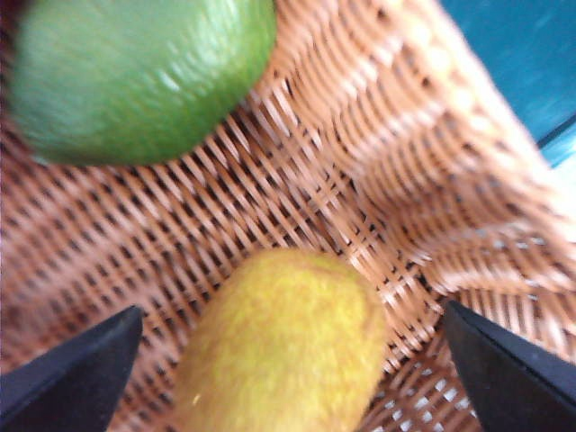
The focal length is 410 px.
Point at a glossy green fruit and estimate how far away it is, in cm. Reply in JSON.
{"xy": [121, 81], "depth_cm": 10.6}
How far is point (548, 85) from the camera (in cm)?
16.8
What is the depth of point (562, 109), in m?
0.17
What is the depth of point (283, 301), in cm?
11.5
